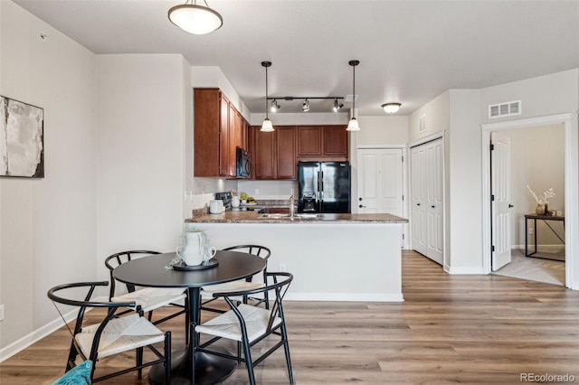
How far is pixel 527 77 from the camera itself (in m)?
4.07

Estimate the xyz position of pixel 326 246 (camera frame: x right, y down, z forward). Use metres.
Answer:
(0.40, 0.59, 3.52)

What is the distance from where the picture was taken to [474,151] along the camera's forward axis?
4.57m

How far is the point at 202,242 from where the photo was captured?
2082mm

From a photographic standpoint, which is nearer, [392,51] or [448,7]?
[448,7]

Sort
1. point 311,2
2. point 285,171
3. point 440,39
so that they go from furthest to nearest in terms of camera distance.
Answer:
point 285,171 > point 440,39 > point 311,2

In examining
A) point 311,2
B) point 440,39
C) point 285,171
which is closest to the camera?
point 311,2

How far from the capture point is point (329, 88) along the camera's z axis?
4.51 metres

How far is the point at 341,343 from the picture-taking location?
2.51 metres

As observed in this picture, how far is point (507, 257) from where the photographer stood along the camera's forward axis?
4965 millimetres

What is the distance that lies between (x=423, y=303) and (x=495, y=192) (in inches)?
90.1

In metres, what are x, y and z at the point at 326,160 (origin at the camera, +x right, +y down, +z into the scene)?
(0.67, -0.59, 5.91)

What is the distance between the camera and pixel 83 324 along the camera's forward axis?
289 centimetres

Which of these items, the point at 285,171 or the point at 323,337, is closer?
the point at 323,337

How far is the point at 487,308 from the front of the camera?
324cm

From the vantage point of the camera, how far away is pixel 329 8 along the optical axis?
250cm

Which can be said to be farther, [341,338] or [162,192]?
[162,192]

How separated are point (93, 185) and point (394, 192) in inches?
197

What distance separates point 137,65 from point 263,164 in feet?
9.48

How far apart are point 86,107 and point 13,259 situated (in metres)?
1.57

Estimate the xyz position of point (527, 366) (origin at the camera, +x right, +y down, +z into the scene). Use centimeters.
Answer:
(162, 118, 219)

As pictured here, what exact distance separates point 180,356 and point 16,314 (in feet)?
4.36

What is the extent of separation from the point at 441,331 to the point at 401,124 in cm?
439
